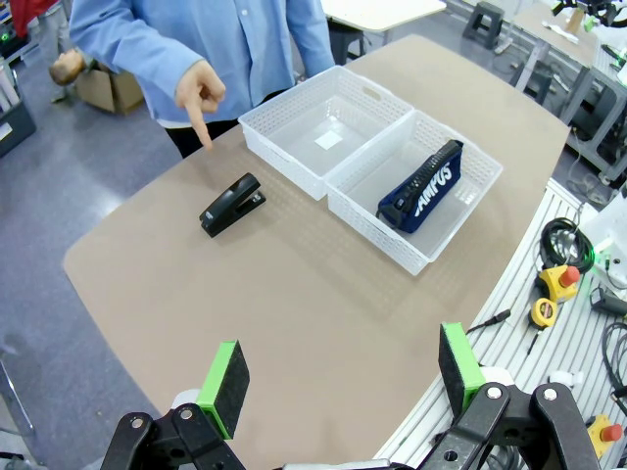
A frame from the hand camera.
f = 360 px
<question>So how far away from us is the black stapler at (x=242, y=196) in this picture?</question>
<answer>565 millimetres</answer>
